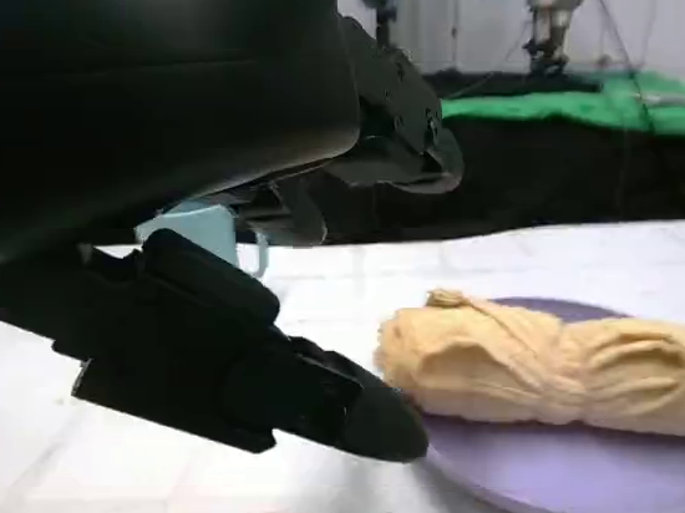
Input: Which is closer to where the photo was taken from, point 670,423 or point 65,445?
A: point 670,423
B: point 65,445
Output: A: point 670,423
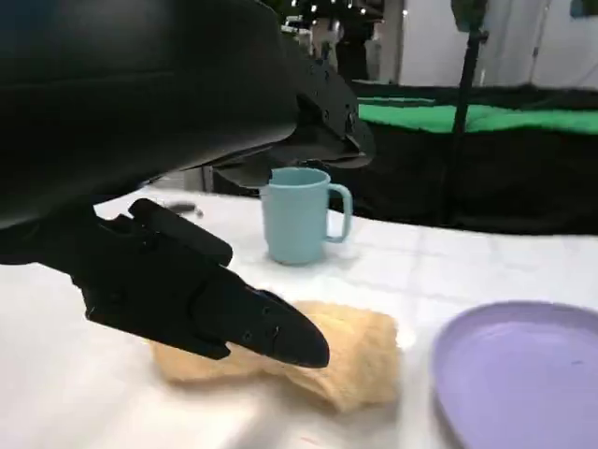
Input: Which is closer to where the photo was taken from, point 462,408 or point 412,230?
A: point 412,230
B: point 462,408
Output: B: point 462,408
